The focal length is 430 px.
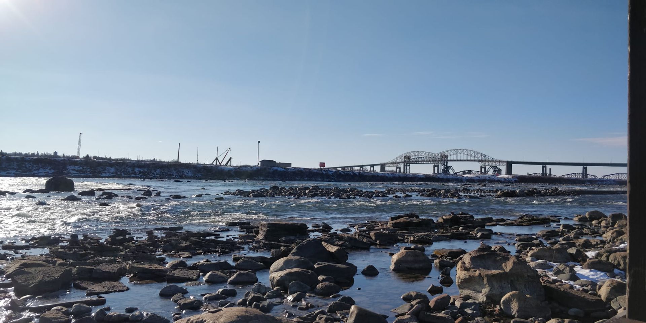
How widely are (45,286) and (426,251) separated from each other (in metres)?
9.53

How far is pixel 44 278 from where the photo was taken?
8.04 meters

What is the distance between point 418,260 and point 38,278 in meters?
7.82

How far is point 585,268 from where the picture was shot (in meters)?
9.53

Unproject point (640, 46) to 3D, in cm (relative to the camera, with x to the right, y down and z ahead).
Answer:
(253, -91, 346)

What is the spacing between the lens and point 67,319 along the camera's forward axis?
6.35 m

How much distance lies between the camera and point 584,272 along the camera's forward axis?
30.6ft

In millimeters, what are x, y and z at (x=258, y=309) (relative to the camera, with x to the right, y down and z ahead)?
(-1051, 2407, 7098)

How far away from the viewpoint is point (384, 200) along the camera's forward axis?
39344mm

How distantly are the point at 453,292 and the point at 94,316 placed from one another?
6163mm

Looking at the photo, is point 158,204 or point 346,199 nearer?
point 158,204

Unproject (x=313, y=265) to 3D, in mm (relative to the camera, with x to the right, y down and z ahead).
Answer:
(-212, 2314, 9633)

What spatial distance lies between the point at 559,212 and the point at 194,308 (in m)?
28.8

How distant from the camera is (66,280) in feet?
27.3

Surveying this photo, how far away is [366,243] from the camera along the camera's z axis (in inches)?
539

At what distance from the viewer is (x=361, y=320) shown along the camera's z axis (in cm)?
616

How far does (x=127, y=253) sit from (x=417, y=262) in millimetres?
7365

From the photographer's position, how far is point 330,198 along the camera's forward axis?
39.6 metres

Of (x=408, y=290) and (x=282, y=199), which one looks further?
(x=282, y=199)

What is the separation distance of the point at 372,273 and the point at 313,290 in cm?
202

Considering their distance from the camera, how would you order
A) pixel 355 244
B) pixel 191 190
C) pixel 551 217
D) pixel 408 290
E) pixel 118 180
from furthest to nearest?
1. pixel 118 180
2. pixel 191 190
3. pixel 551 217
4. pixel 355 244
5. pixel 408 290

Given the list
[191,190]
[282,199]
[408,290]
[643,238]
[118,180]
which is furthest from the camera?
[118,180]

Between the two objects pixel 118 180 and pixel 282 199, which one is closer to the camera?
pixel 282 199
